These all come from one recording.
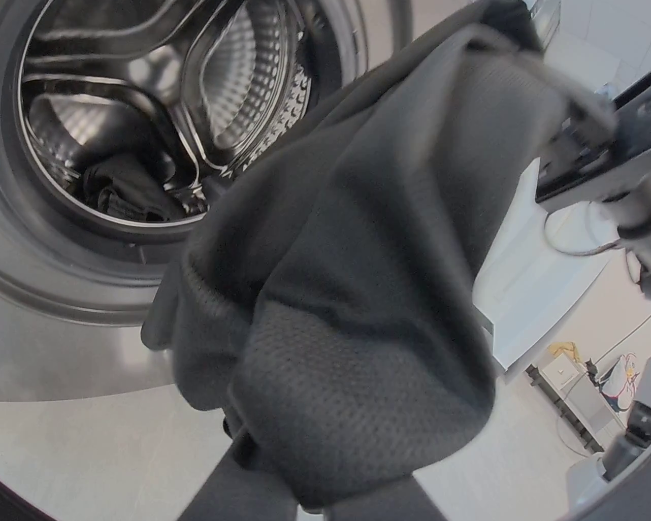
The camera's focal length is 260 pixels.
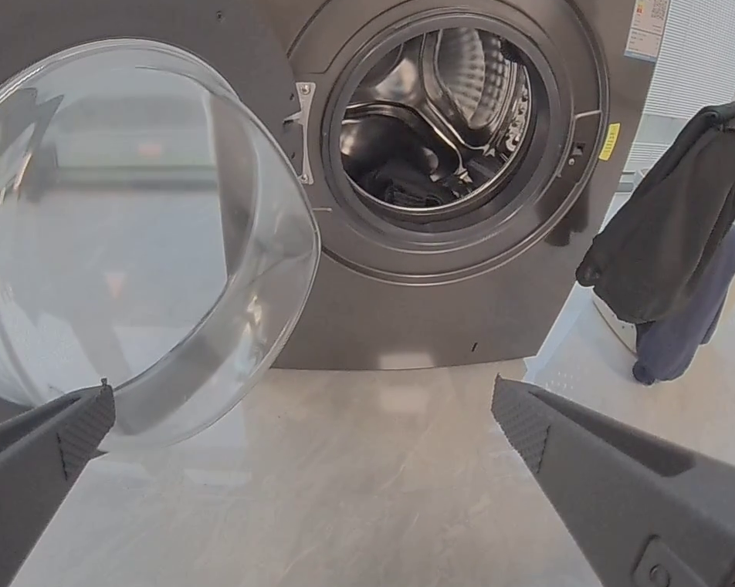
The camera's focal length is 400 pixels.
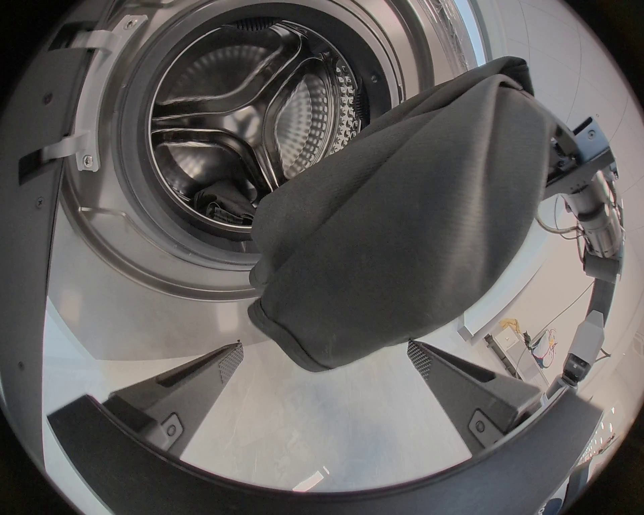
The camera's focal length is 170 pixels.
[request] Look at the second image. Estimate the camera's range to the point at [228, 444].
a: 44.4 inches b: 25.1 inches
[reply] b
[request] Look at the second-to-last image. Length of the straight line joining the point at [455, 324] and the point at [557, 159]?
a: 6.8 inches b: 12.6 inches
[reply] b
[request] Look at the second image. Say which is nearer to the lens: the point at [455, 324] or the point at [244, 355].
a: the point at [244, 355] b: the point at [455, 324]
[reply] a
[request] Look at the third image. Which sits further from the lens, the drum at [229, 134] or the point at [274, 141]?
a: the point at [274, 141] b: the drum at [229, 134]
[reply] a
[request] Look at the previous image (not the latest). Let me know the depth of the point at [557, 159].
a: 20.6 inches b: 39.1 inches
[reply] a
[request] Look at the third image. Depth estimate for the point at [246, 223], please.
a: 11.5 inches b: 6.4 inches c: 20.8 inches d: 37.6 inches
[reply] a
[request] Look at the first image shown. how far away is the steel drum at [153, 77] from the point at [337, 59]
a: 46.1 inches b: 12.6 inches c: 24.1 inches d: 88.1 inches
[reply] b
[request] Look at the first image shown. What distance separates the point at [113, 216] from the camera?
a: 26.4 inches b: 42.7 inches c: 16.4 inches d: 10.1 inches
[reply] d
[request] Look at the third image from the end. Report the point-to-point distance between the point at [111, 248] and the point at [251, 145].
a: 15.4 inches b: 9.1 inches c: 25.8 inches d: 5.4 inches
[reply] a
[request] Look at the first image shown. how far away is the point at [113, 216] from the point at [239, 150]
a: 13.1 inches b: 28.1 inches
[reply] a
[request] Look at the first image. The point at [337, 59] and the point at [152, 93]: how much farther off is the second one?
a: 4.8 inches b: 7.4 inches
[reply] a
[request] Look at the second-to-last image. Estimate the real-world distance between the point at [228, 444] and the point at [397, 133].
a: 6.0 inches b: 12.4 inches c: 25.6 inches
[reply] c
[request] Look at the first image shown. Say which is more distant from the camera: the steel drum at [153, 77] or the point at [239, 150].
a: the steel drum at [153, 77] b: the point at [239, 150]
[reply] b
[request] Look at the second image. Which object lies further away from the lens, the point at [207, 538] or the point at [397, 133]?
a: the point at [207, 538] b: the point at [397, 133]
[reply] b
